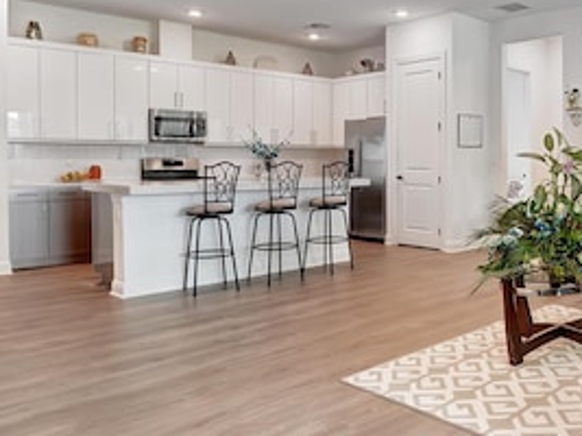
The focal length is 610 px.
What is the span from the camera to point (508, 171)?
7438 millimetres

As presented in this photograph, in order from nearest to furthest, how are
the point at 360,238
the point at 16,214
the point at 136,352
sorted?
the point at 136,352, the point at 16,214, the point at 360,238

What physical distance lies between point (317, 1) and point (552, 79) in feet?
13.2

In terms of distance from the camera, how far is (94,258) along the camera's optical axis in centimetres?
589

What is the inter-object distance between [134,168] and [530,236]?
5.80m

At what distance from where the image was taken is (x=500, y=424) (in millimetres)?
2468

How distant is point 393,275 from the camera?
563cm

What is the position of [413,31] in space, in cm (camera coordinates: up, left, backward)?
(229, -151, -722)

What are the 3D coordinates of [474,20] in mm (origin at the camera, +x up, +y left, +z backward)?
(2391, -2216, -6959)

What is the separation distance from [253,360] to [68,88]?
4.67 m

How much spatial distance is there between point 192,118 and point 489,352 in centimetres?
529

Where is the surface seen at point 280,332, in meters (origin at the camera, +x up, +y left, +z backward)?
(-0.70, 0.03, -3.96)

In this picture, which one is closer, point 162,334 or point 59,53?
point 162,334

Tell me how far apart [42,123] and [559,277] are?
5.72 metres

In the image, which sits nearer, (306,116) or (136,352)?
(136,352)

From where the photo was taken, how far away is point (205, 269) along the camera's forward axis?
5.54 m

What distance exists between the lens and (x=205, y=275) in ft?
18.2

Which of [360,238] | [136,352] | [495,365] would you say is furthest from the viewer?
[360,238]

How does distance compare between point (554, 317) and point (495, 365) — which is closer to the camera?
point (495, 365)

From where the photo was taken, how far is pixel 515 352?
3072mm

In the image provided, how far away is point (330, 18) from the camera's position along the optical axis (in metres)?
7.18

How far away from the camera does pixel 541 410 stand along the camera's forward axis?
2.55 metres

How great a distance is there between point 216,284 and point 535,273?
3.05 m
